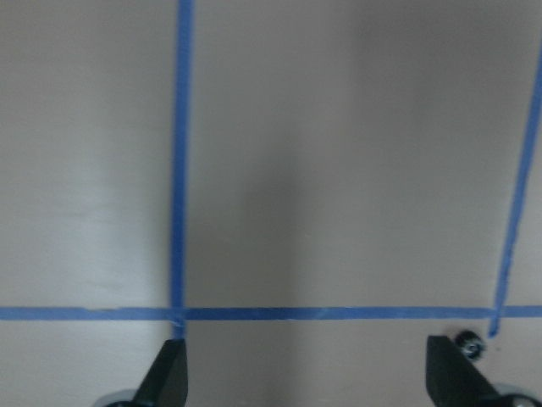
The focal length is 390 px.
In camera coordinates, the point at column 335, row 357 has a depth of 291 millimeters.
Measured from the camera, the point at column 199, row 283 is 272 millimeters away.
In this image, the depth of the point at column 393, row 310 is roughly 287 millimeters.
From where the picture was taken, the point at column 146, row 306 is about 273 millimeters away.
The camera depth at the point at column 368, row 170 is 266 millimeters.
